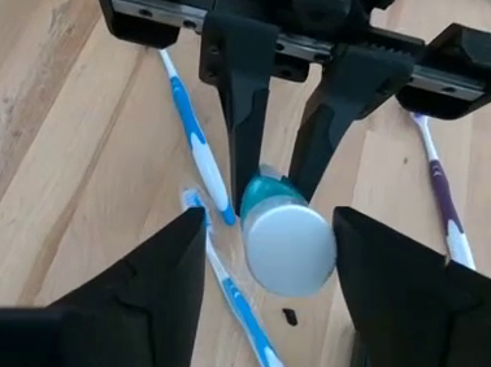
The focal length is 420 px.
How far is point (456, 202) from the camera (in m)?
0.335
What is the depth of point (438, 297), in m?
0.061
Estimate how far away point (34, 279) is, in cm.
26.3
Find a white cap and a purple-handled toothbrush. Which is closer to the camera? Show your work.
White cap: at (287, 232), depth: about 9.9 cm
Purple-handled toothbrush: at (455, 234), depth: about 31.7 cm
Depths: 9.9 < 31.7
Closer: white cap
